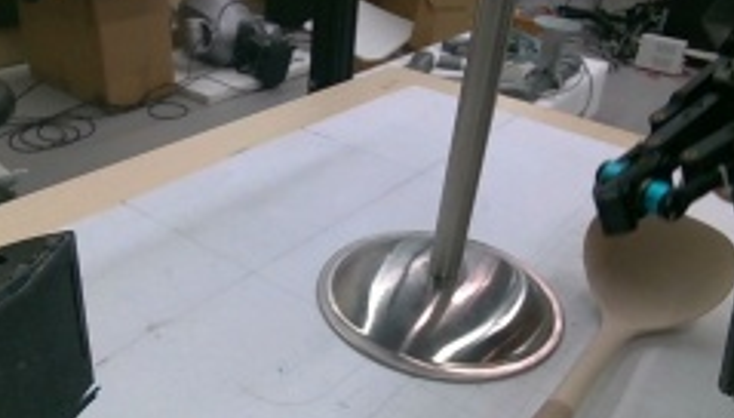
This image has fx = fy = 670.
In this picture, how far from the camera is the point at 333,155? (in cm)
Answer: ~58.7 cm
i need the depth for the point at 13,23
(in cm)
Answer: ~240.4 cm
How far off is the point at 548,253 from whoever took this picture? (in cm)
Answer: ~47.6 cm
